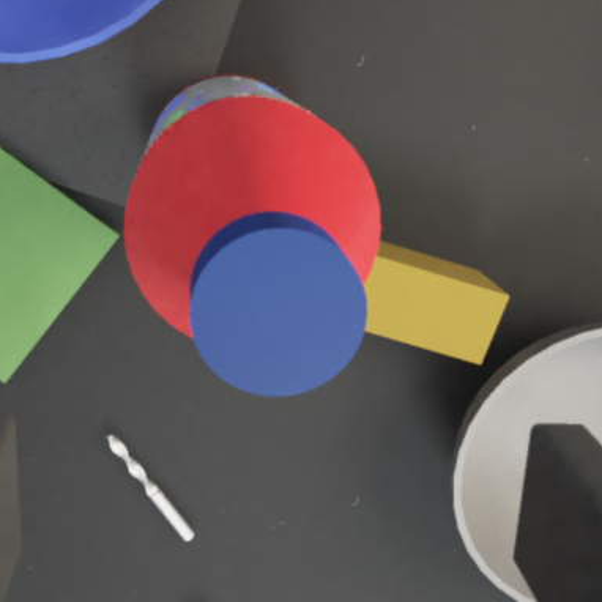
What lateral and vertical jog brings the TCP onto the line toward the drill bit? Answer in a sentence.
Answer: Correction is 3.3 centimetres left and 13.8 centimetres down.
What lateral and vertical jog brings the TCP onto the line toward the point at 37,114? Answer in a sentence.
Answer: Correction is 7.6 centimetres left and 2.7 centimetres up.
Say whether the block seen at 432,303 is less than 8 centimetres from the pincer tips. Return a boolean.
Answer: False
